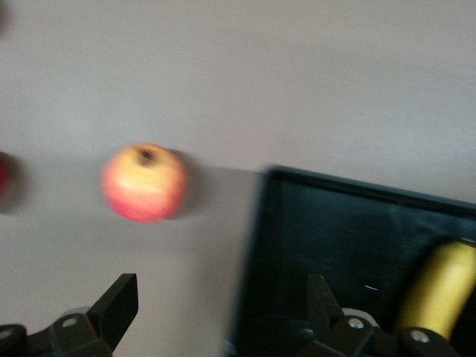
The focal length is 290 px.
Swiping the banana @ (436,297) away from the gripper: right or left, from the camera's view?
right

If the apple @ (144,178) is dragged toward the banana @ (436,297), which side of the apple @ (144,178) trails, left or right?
left

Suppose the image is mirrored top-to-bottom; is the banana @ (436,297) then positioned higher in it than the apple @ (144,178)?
yes

